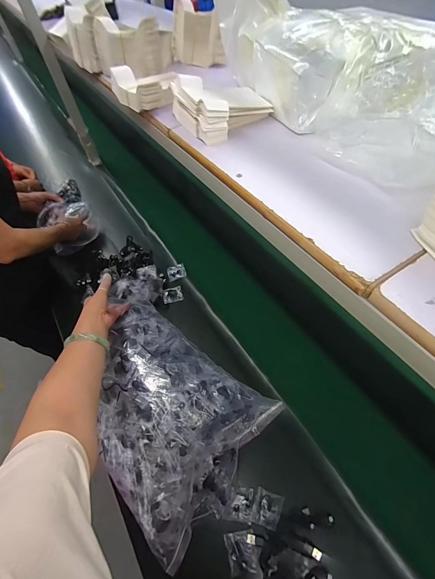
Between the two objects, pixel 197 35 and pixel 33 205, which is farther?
pixel 33 205

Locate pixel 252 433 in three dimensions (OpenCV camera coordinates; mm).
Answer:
(65, 272, 529)

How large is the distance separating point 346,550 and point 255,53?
0.837 m

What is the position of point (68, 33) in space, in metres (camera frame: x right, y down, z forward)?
(-0.354, -0.606, 0.664)

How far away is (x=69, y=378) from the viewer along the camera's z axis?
37.4 centimetres

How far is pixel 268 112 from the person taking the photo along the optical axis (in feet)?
1.483

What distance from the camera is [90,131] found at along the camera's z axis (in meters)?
1.180

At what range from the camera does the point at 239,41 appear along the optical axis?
48.8cm

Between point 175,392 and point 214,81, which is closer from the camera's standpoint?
point 175,392

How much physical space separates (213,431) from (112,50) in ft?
2.570

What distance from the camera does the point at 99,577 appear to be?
0.219 meters

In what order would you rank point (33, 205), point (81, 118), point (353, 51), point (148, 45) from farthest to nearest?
point (81, 118) > point (33, 205) > point (148, 45) > point (353, 51)

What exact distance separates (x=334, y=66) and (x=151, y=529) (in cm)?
72.9

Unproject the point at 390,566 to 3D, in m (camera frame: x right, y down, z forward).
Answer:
(0.285, 0.457, 0.465)

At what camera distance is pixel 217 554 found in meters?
0.533

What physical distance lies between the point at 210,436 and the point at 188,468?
63 millimetres

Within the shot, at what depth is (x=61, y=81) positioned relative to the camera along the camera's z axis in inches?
41.14

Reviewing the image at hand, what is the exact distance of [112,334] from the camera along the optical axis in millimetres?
589

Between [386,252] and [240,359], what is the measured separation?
0.436 metres

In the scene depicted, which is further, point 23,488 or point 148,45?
point 148,45

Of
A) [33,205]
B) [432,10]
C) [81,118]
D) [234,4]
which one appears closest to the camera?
[234,4]

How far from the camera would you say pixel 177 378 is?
517mm

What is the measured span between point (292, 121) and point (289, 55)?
0.253ft
